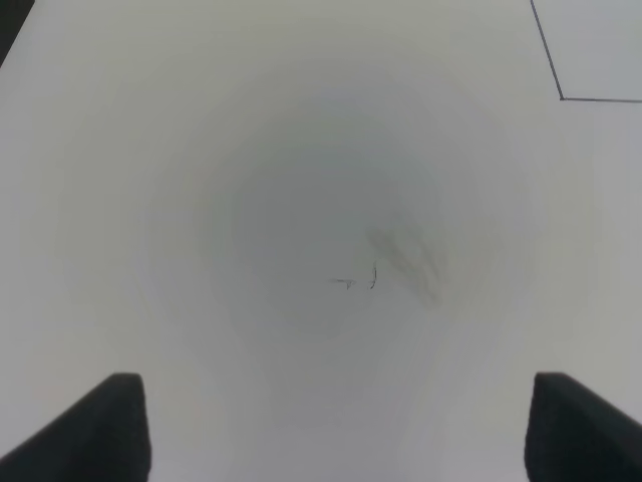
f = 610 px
distance from pixel (209, 396) to the black rectangle located at (562, 95)?
about 35.1 cm

distance from pixel (176, 316) to pixel (325, 236)?
about 11.0 cm

distance from pixel (469, 231) to pixel (24, 183)?
about 30.9 cm

distance from pixel (184, 280) to pixel (451, 14)?
about 33.6 cm

What's the distance from my viewpoint to the black rectangle located at (562, 95)?
about 48.5 cm

